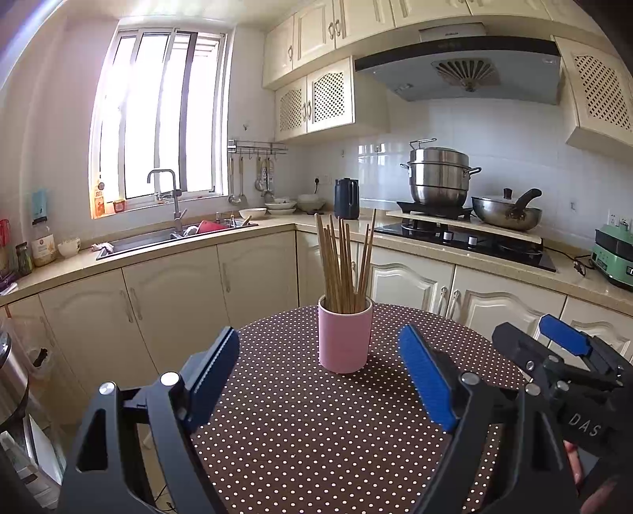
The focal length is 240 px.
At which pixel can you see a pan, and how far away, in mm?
[506, 213], 651 mm

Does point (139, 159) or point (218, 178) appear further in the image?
point (218, 178)

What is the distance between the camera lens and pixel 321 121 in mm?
1301

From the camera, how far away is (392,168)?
1.397 metres

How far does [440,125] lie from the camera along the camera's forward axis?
1.072 metres

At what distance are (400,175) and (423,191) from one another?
521mm

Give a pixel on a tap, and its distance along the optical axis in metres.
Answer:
(177, 204), 1.171 metres

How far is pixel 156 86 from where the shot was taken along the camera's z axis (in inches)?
39.73

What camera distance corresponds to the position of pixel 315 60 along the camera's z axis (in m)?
1.064

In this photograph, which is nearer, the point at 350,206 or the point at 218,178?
the point at 350,206

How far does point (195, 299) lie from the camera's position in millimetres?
955

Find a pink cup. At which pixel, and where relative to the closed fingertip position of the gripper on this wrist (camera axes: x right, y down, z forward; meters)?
(345, 336), offset (0.039, 0.070, 0.210)

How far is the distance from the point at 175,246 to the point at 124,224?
2.071 ft

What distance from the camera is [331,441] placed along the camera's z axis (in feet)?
0.788

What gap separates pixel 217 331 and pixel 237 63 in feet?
5.910

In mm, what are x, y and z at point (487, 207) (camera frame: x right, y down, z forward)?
(626, -210, 729)

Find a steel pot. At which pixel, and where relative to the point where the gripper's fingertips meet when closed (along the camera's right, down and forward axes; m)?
[439,178], offset (0.491, -0.385, 0.727)

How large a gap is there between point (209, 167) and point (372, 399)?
1674 mm

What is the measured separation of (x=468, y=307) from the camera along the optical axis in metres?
0.700

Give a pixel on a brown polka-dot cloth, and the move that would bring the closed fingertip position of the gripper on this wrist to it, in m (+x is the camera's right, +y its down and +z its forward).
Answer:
(316, 435), offset (-0.002, 0.179, 0.119)

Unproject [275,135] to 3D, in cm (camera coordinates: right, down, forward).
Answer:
(-32.9, -97.4, 163.7)
